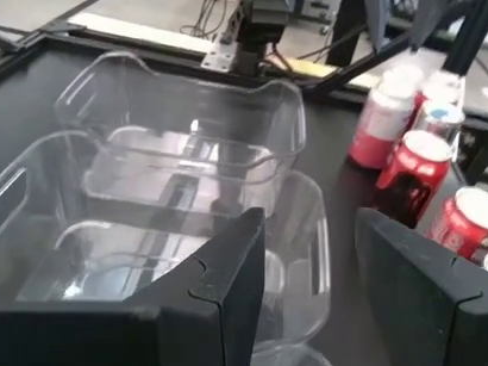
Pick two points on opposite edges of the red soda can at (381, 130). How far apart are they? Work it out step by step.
True size ≈ 15.8 cm
Edges: (369, 167), (403, 67)
Apparent size = √((403 - 369)² + (167 - 67)²) = 106 px
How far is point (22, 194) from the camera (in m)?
0.315
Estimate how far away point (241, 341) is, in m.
0.072
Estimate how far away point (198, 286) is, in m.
0.062
